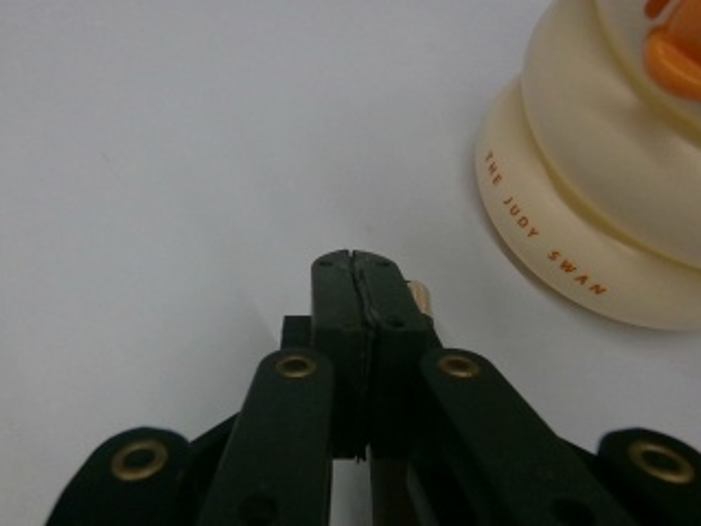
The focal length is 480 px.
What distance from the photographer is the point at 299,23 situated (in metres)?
0.20

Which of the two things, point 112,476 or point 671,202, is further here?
point 671,202

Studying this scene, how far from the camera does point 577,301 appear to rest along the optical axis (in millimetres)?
149

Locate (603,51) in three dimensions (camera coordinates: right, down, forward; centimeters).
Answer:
(5.7, -4.8, 11.2)

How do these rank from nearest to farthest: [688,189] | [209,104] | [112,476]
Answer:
[112,476] < [688,189] < [209,104]

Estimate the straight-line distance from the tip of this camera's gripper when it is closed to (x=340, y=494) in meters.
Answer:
0.05

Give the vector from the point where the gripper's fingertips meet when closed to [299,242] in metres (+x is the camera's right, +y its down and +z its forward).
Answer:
(-0.016, -0.013, 0.038)

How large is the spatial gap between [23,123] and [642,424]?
217 millimetres

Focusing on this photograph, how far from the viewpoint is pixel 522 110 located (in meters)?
0.15

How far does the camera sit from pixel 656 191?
0.11m

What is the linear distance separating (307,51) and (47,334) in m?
0.14

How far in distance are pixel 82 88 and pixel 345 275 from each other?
13.9cm

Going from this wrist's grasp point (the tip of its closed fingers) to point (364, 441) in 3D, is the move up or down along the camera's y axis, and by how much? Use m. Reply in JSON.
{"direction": "down", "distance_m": 0.023}

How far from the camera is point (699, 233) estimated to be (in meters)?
0.11

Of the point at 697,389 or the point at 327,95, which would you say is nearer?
the point at 697,389

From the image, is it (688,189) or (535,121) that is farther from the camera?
(535,121)

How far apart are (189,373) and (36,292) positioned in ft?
0.17

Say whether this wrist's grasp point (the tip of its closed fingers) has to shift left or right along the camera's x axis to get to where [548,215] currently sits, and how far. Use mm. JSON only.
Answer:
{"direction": "right", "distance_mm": 55}

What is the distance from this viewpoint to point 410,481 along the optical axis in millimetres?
76

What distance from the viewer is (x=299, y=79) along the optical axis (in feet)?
0.61

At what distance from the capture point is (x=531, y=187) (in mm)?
138

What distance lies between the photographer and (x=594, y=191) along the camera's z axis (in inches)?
4.76

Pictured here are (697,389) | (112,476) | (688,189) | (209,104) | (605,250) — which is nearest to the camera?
(112,476)

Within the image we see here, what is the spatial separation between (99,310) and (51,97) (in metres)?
0.09

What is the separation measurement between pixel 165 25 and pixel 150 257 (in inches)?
4.28

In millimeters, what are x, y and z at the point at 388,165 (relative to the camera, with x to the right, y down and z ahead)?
(13, -35, 173)

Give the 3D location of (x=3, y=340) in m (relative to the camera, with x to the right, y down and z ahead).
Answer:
(-0.093, 0.021, 0.119)
